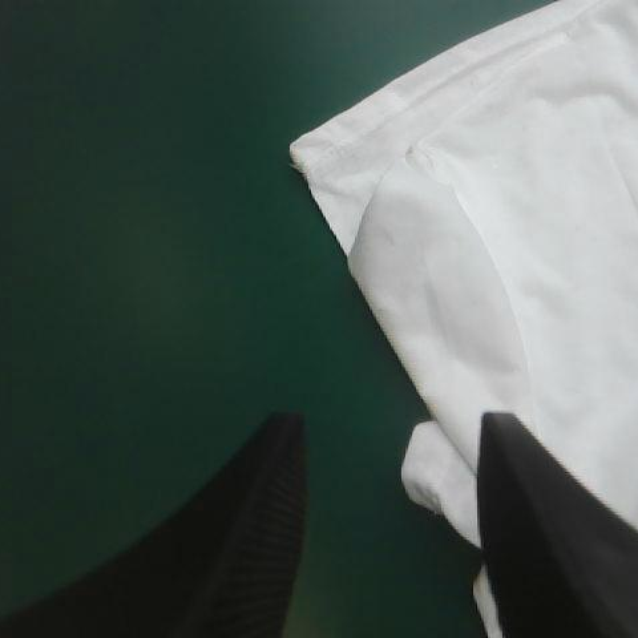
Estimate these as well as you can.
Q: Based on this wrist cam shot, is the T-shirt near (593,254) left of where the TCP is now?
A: No
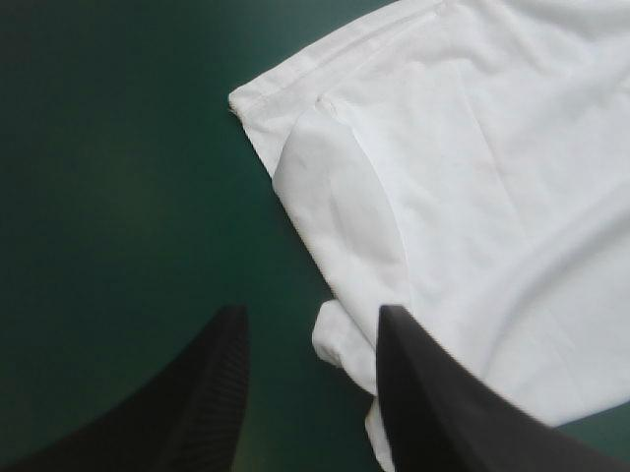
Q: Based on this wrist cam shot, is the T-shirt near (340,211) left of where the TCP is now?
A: No
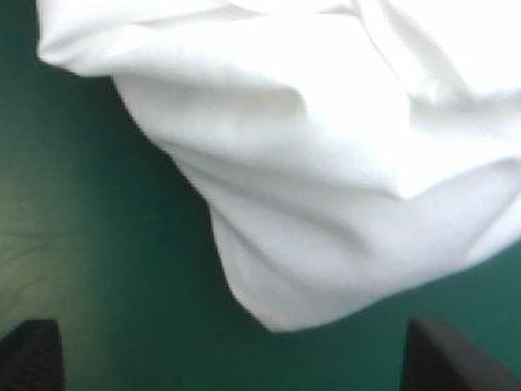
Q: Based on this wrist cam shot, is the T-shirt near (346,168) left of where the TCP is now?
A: No
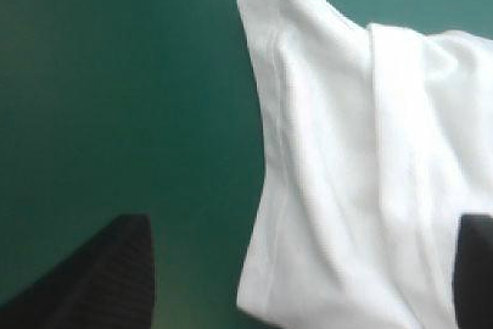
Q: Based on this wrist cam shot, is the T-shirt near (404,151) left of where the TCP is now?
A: No
